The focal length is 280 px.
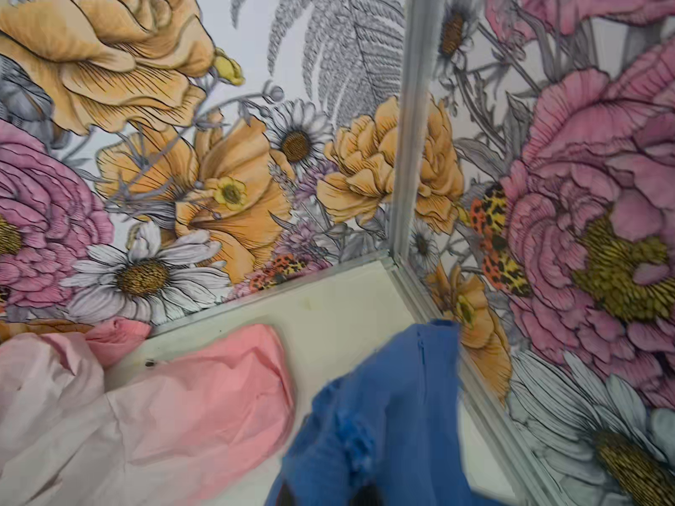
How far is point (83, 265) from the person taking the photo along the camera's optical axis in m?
0.502

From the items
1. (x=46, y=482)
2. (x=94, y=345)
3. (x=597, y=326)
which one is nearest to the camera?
(x=597, y=326)

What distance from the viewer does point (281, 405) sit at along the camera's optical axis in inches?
17.51

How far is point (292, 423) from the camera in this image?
47.3 cm

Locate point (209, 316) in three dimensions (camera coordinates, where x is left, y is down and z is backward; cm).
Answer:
(30.4, 14.2, -65.1)

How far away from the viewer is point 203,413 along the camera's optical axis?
0.471m

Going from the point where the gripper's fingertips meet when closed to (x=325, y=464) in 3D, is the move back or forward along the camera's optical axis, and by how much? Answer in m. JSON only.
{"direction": "back", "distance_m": 0.024}

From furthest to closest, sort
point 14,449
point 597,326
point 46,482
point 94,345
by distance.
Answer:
point 94,345, point 14,449, point 46,482, point 597,326

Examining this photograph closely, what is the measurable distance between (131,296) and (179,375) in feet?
0.696

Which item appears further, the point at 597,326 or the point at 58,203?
the point at 58,203

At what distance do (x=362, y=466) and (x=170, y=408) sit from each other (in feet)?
1.705

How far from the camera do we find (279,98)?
1.474 feet

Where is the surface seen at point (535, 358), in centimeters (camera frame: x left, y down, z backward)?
(-28.6, 14.3, -41.3)

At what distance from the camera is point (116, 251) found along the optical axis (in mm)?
508

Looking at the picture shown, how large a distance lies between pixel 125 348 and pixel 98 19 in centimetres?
53.7

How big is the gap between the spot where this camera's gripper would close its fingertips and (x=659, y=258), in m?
0.324

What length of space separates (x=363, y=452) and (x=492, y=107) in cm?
41.2

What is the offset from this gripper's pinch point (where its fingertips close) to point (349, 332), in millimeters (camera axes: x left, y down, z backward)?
(-29, 102, -496)

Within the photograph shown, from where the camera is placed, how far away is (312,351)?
0.565 meters

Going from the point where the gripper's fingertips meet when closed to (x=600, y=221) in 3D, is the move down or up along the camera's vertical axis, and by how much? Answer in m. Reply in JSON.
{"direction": "up", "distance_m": 0.083}

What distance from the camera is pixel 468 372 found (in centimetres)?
56.3

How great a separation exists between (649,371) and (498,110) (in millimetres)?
301

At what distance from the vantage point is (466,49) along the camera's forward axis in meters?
0.388

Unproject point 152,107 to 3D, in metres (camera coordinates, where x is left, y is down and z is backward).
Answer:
(0.261, -0.191, -0.400)

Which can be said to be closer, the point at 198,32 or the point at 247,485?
the point at 198,32

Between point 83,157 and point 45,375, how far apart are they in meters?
0.341
